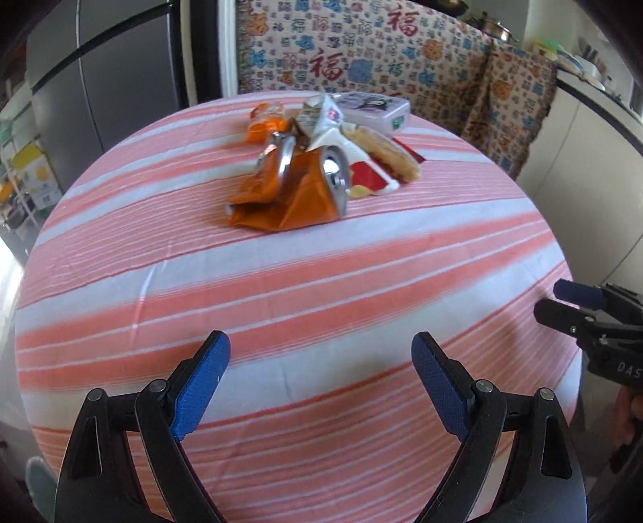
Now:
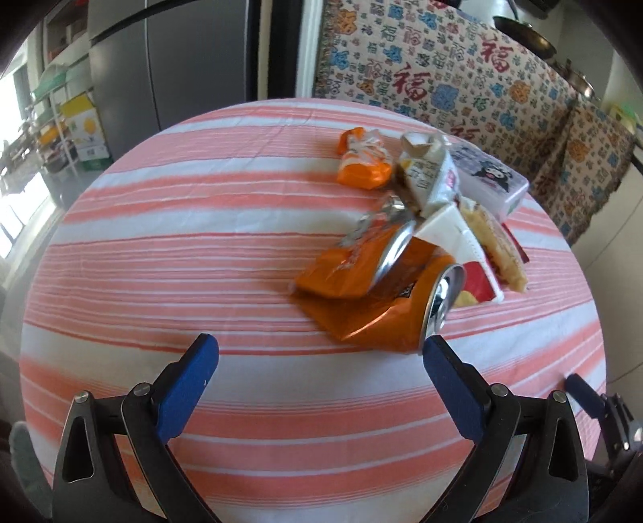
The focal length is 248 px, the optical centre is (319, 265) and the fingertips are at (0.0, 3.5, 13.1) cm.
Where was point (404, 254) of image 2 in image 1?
[295, 161]
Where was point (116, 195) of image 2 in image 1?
[83, 198]
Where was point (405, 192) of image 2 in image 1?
[303, 136]
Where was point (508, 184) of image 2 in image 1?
[387, 106]
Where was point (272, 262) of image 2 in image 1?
[203, 198]
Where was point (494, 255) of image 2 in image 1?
[381, 157]
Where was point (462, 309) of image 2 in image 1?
[359, 201]
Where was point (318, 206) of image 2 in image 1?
[236, 161]
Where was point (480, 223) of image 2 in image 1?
[362, 137]
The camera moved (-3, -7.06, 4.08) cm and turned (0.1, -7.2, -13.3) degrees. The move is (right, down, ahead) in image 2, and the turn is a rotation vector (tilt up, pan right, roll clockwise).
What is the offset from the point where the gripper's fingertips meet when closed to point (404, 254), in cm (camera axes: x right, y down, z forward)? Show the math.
Match in image 1: (295, 161)
Lens distortion: too large to triangulate
Estimated depth ≈ 12.4 cm
Right of the camera ≈ 4.5 cm
Down from the camera ≈ -0.5 cm
From the fingertips = (right, down, depth) − fingertips = (4.5, -0.5, 12.4) − (0.0, 3.5, 13.1) = (4.5, -4.0, -0.7) cm
Between the fingers? no
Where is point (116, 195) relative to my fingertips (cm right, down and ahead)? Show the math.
Match in image 1: (83, 198)
Lens distortion: too large to triangulate
Estimated depth ≈ 17.6 cm
Right of the camera ≈ -20.0 cm
Down from the camera ≈ -6.9 cm
From the fingertips = (right, down, depth) − fingertips = (-20.0, -6.9, 17.6) − (0.0, 3.5, 13.1) = (-20.0, -10.4, 4.5) cm
Between the fingers? no
